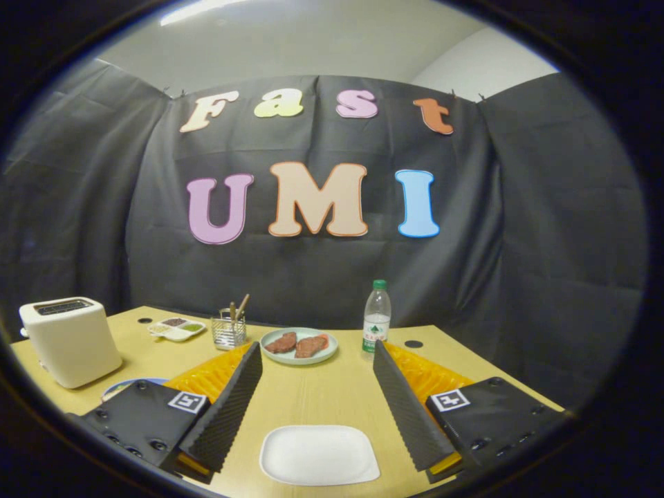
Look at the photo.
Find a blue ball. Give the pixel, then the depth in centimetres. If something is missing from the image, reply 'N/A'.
N/A
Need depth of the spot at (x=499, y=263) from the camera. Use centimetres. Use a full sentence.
Looking through the camera, the spot at (x=499, y=263) is about 83.5 cm away.
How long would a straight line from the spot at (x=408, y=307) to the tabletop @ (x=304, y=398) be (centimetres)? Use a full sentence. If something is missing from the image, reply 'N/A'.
The spot at (x=408, y=307) and the tabletop @ (x=304, y=398) are 58.7 cm apart.
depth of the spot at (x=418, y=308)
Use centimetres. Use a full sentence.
The camera sees the spot at (x=418, y=308) at a depth of 80.9 cm.
